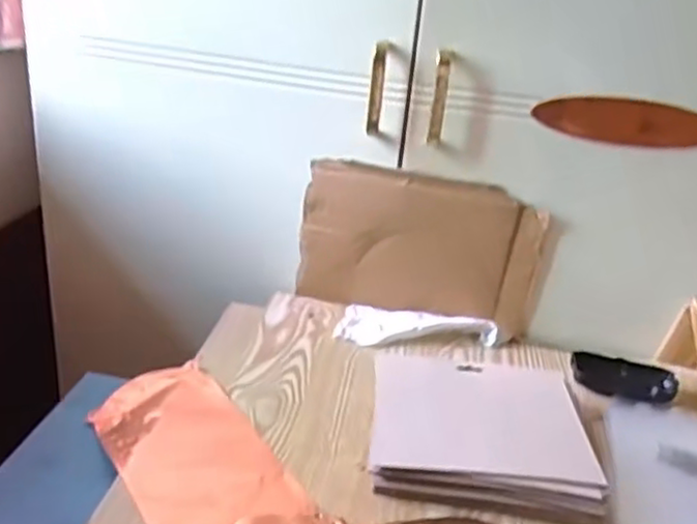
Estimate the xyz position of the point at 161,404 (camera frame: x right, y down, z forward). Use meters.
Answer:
(-0.182, 0.139, 0.697)

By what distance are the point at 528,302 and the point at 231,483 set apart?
0.43 metres

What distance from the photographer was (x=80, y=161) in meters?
0.95

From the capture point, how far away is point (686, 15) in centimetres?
88.0

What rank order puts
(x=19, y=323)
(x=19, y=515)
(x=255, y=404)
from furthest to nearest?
(x=19, y=323) > (x=255, y=404) > (x=19, y=515)

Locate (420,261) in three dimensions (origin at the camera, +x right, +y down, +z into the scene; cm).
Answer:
(8.6, -0.1, 84.5)

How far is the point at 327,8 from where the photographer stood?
0.84 meters

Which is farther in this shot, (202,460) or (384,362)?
(384,362)

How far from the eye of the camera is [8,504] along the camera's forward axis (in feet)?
1.91

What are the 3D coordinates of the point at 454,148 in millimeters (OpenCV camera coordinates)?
(119, -128, 808)

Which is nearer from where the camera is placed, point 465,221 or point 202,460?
point 202,460

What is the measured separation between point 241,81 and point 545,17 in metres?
0.42

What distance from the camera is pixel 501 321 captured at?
2.833ft

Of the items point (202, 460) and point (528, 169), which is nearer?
point (202, 460)

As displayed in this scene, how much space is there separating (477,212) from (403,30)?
231mm

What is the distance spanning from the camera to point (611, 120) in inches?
30.45

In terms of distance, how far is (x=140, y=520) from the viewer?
561 millimetres

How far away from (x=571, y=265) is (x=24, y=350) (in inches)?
36.99

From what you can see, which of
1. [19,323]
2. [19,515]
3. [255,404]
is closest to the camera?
[19,515]

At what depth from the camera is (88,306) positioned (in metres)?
1.02

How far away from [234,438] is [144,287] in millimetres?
420

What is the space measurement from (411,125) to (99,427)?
0.45m

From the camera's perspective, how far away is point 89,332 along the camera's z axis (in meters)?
1.03
